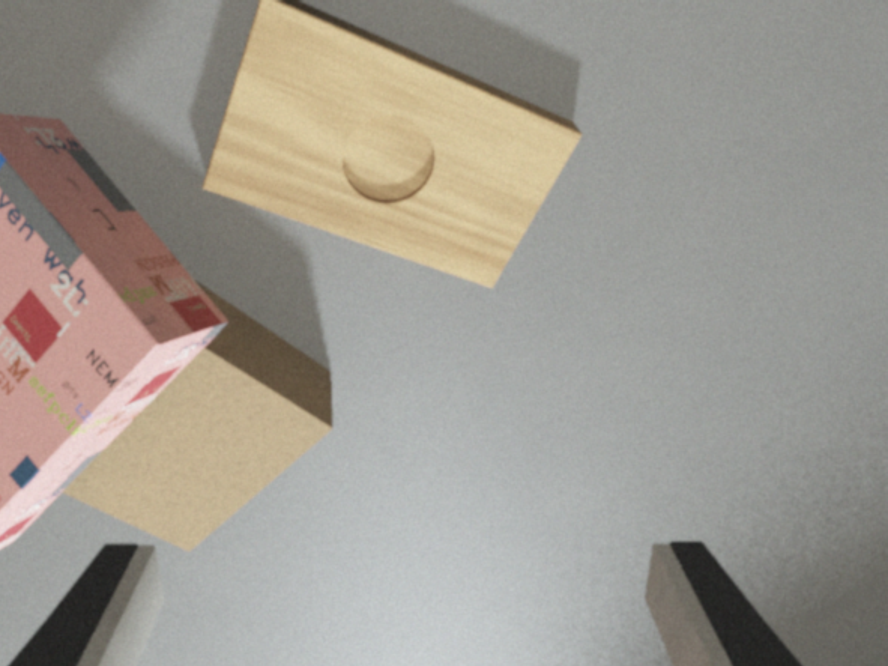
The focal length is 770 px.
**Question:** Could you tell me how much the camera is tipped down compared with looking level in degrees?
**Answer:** ~53°

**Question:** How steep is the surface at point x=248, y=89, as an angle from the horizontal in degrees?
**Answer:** ~0°

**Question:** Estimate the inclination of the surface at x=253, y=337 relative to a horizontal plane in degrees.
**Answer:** ~90°

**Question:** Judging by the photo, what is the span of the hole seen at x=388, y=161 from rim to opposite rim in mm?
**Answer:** ~31 millimetres

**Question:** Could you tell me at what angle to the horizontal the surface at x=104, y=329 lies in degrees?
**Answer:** ~33°

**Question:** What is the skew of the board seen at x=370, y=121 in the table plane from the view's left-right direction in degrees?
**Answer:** ~26°

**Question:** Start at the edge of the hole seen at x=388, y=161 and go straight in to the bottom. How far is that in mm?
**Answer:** ~3 millimetres

